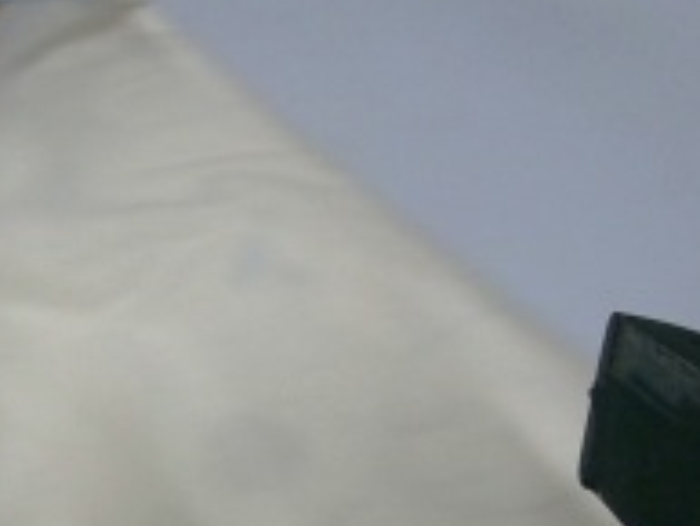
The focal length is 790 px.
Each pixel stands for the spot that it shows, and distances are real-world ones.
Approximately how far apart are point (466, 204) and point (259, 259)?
7.0 centimetres

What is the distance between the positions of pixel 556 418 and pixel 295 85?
0.16m

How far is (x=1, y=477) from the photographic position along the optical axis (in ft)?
0.57

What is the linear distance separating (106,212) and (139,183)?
0.02m

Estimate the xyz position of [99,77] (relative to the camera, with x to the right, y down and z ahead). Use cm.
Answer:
(-9.7, -7.2, 29.8)

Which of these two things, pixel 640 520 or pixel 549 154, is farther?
pixel 549 154

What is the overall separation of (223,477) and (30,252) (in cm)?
9.8

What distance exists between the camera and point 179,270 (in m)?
0.23

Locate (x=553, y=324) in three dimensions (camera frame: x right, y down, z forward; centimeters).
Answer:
(5.4, 1.7, 22.7)

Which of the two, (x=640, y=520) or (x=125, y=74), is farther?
(x=125, y=74)

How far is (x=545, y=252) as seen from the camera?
247 millimetres

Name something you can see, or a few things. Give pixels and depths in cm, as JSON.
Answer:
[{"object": "cloth", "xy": [161, 295], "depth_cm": 22.0}]

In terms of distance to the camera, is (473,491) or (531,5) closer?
(473,491)

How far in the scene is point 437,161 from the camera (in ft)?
0.90

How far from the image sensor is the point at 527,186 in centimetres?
26.9

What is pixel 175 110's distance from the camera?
28.5 centimetres

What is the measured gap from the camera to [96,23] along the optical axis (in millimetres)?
328

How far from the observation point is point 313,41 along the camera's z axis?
326 millimetres
